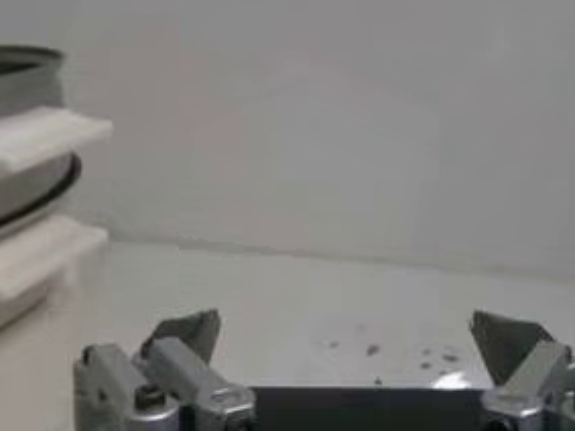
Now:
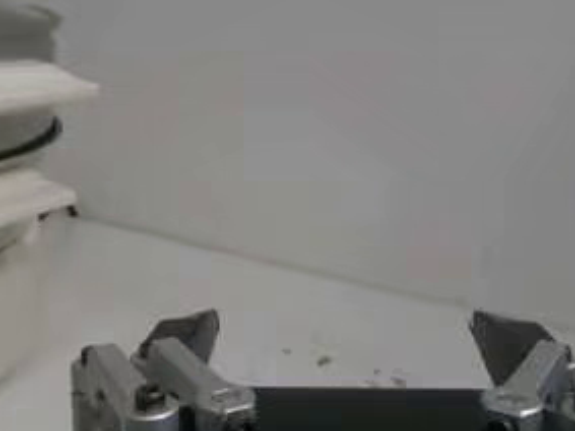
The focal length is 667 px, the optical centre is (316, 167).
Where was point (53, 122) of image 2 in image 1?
[73, 162]
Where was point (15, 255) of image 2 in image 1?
[59, 296]
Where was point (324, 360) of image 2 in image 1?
[372, 349]
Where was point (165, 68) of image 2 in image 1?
[171, 79]
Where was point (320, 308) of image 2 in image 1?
[361, 295]
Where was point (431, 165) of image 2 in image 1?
[451, 137]
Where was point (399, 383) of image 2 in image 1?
[452, 361]
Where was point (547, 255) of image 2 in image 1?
out of view
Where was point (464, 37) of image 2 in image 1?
[466, 4]
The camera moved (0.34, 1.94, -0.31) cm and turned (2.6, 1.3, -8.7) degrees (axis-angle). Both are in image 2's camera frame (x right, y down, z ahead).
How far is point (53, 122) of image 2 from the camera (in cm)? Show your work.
Match in image 1: (73, 162)
Lens distortion: small
With the camera's turn undone = (73, 162) rotated by (-2.6, -1.3, 8.7) degrees = (57, 154)
Disparity in y = 154 - 122 = 32 px
Pixels from centre = 154 - 167 = -13 px
Depth = (focal length · move down - pixels from centre · move ahead) / disparity = (667 · 1.94 - (-13) · (-0.31)) / 32 = (1293.98 - 4.03) / 32 = 1289.95 / 32 = 40.3 cm
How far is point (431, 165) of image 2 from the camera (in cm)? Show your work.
Match in image 1: (451, 137)
Lens distortion: small
With the camera's turn undone = (451, 137) rotated by (-2.6, -1.3, 8.7) degrees = (436, 187)
Disparity in y = 187 - 165 = 22 px
Pixels from centre = 187 - 167 = 20 px
Depth = (focal length · move down - pixels from centre · move ahead) / disparity = (667 · 1.94 - 20 · (-0.31)) / 22 = (1293.98 - (-6.2)) / 22 = 1300.18 / 22 = 59.1 cm
